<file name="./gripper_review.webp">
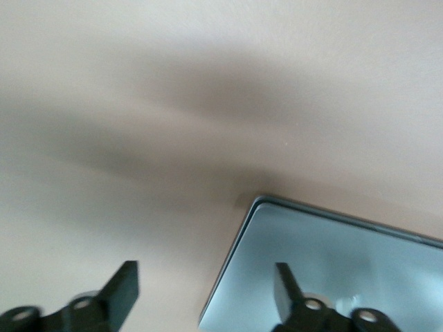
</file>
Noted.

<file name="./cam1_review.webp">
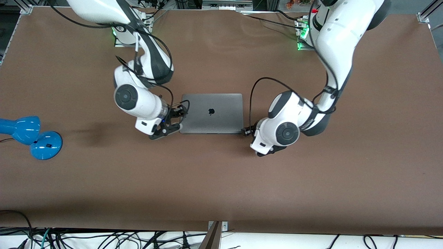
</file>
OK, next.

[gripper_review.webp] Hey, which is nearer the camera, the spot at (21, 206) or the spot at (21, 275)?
The spot at (21, 206).

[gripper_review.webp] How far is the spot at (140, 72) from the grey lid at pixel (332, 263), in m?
Roughly 0.263m.

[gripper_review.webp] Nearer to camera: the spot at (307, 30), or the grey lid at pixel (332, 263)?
The spot at (307, 30).

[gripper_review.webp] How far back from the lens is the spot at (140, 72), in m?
Roughly 0.195m.

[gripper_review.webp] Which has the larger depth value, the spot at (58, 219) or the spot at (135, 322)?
The spot at (135, 322).

